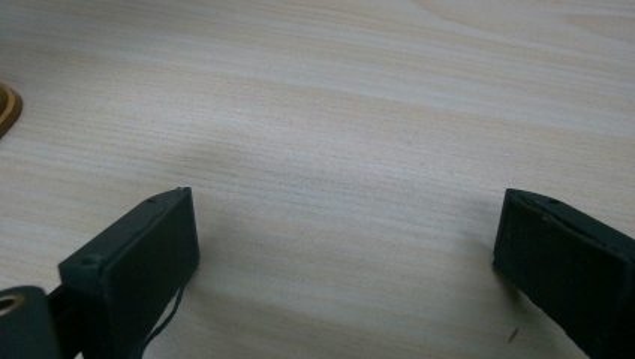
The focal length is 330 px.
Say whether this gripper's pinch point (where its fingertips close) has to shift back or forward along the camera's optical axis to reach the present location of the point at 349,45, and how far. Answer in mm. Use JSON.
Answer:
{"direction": "forward", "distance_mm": 29}

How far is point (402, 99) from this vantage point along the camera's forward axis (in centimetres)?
12.8

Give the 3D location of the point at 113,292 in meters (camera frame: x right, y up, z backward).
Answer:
(-0.031, -0.018, -0.050)

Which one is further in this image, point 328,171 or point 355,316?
point 328,171

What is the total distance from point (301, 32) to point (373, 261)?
104 mm

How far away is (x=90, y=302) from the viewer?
1.91 inches

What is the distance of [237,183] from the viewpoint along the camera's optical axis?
110 mm

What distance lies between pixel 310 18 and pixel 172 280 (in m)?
0.127

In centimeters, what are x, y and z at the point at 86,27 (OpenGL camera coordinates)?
(-10.4, 6.8, -14.5)

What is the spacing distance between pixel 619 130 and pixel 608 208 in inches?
1.40

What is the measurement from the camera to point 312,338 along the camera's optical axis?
8.9cm

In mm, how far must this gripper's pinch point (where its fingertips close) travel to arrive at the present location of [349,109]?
36

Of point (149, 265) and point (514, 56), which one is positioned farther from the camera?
point (514, 56)

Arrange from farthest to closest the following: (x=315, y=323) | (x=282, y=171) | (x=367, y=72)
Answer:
(x=367, y=72) > (x=282, y=171) > (x=315, y=323)

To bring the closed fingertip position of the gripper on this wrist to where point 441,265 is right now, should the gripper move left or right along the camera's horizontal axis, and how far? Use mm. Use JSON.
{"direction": "right", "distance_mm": 29}

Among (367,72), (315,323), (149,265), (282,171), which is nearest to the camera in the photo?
(149,265)

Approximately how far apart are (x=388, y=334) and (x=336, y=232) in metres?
0.032

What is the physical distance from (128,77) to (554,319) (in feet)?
0.525

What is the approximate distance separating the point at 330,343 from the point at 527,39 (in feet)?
0.494

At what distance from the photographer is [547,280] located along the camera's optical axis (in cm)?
7.2

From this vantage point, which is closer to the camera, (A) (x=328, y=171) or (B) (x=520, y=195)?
(B) (x=520, y=195)

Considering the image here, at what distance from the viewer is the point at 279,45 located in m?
0.140

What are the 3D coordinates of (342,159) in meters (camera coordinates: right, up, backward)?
(0.009, 0.007, -0.115)

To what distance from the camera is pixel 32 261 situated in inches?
3.85

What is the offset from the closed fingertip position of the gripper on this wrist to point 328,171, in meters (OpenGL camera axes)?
(-0.005, 0.009, 0.000)

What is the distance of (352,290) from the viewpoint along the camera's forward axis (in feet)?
0.312

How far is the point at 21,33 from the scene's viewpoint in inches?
5.63
